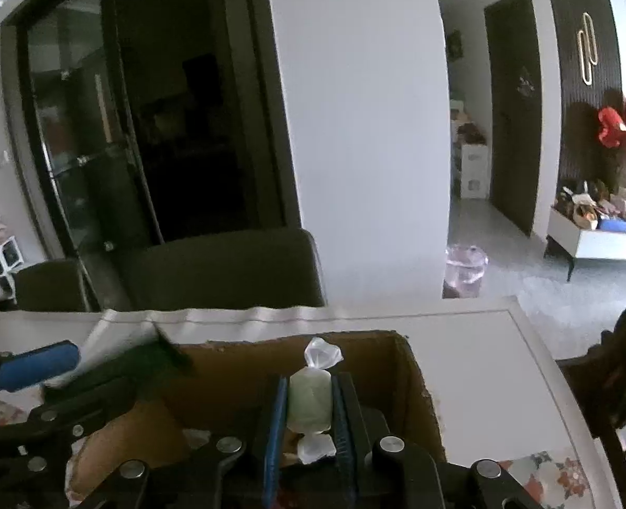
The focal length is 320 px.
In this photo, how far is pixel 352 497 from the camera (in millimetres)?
61

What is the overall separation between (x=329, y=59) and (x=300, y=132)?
298 millimetres

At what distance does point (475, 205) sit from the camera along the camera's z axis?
2998mm

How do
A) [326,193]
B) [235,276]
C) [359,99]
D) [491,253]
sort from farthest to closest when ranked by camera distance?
[491,253] → [326,193] → [359,99] → [235,276]

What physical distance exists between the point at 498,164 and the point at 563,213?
1200mm

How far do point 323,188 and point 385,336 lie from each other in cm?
103.4

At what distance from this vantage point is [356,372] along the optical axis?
25.3 centimetres

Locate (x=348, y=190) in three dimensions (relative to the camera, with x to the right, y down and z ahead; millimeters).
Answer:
(136, -249, 1221)

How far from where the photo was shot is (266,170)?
1.35 m

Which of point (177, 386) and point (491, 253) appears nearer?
point (177, 386)

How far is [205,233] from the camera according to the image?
1551 mm

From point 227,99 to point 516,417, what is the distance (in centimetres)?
146.4

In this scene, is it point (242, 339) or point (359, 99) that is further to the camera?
point (359, 99)

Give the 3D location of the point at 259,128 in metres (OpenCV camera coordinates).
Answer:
(-0.221, -0.532, 1.268)

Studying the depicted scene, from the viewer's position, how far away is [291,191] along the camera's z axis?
1234mm

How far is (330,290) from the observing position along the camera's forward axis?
1.43 meters

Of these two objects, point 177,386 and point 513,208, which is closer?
point 177,386

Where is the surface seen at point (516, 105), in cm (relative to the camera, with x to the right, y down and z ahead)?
(176.8, -137.2, 221.3)

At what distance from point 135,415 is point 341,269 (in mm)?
1196

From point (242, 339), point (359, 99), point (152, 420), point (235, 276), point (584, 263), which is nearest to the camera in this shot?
point (152, 420)

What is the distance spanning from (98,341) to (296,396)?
1.885ft

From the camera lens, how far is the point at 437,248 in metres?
1.31

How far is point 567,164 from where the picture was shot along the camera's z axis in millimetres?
1698
